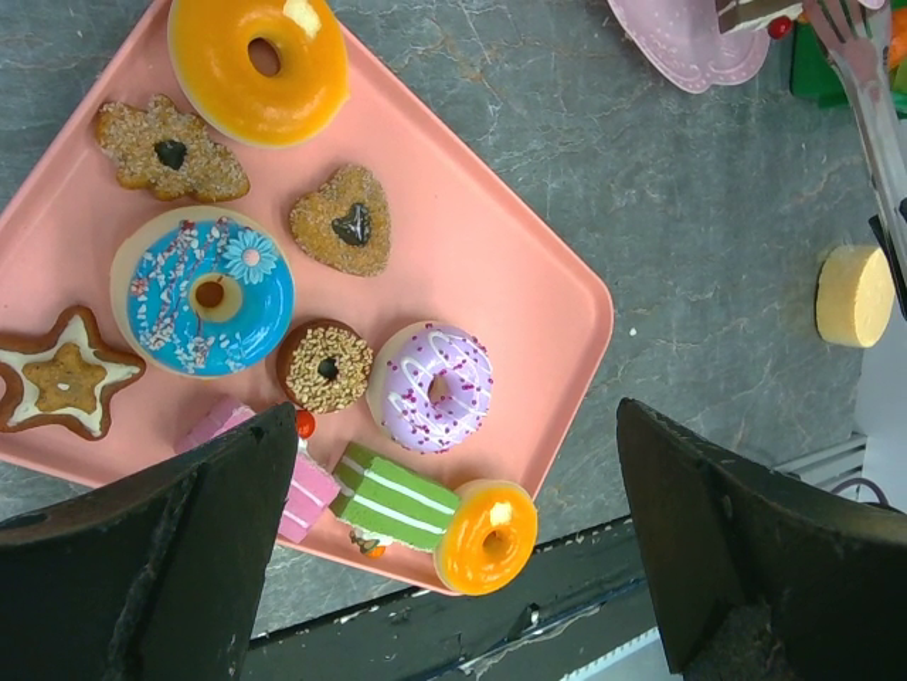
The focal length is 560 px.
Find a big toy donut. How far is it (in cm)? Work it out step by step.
Pixel: (430, 386)
Edges: (416, 450), (444, 326)
Apparent span = sqrt((444 - 416)^2 + (450 - 326)^2) = 127 px
True span: about 6.4 cm
Distance from the camera = focal length * true span / apparent span = 560 * 6.4 / 127 = 28.2 cm
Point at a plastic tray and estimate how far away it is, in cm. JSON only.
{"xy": [479, 266], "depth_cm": 32.3}
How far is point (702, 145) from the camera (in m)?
0.434
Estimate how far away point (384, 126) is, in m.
0.276
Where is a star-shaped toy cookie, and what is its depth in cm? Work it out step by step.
Pixel: (64, 375)
Edges: (72, 307), (72, 430)
Apparent span = 430 - 307 = 123 px
True span: about 4.7 cm
Distance from the camera = focal length * true span / apparent span = 560 * 4.7 / 123 = 21.4 cm
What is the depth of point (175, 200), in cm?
22.5
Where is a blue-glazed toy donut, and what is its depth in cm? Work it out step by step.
Pixel: (200, 280)
Edges: (201, 207), (201, 376)
Apparent span = 376 - 207 = 169 px
True span: about 6.6 cm
Distance from the camera = focal length * true span / apparent span = 560 * 6.6 / 169 = 21.9 cm
